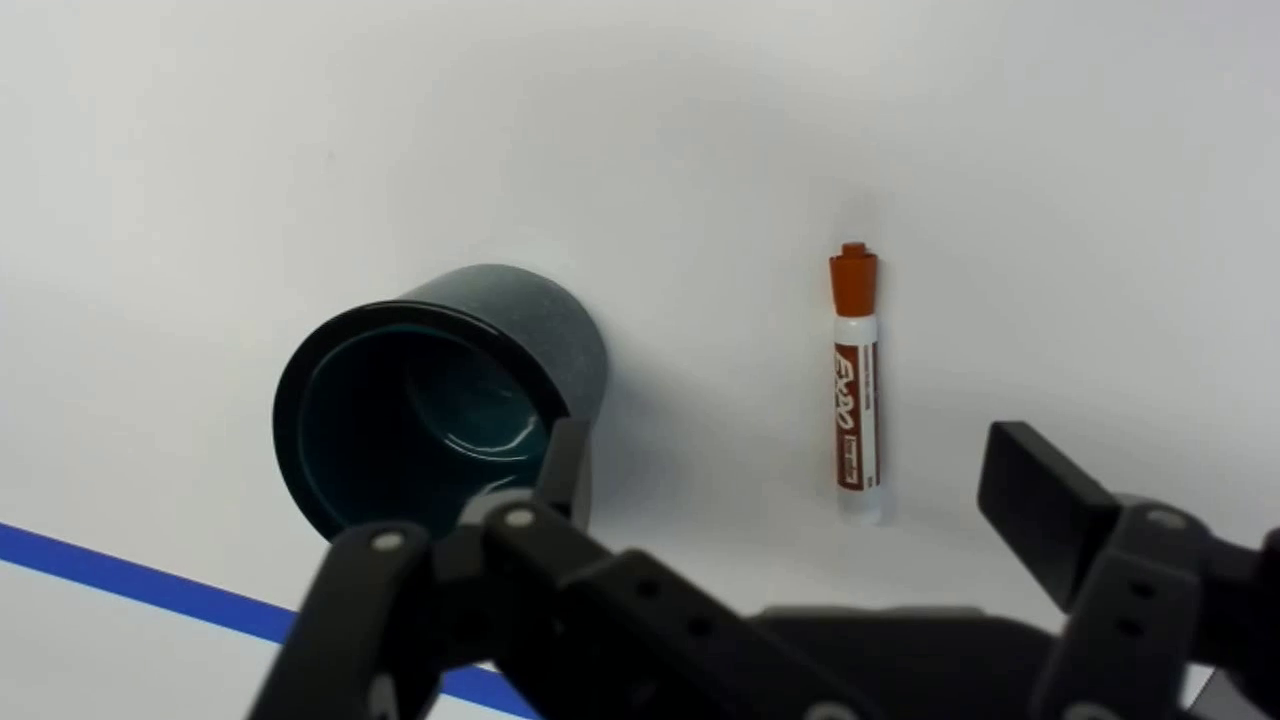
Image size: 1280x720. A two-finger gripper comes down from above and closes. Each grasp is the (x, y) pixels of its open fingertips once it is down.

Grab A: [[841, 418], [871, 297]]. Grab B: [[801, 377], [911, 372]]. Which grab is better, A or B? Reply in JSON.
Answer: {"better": "B", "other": "too_narrow"}

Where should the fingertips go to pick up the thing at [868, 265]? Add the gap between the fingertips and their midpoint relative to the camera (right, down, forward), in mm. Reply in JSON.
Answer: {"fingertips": [[807, 380], [903, 373]], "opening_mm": 40, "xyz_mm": [90, 6, 311]}

